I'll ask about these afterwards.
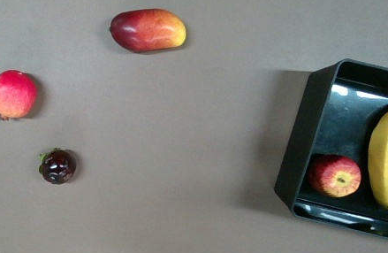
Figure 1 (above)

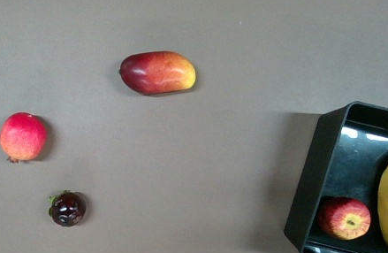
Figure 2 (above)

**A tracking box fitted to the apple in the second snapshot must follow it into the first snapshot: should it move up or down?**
Up

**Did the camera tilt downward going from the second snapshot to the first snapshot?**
Yes

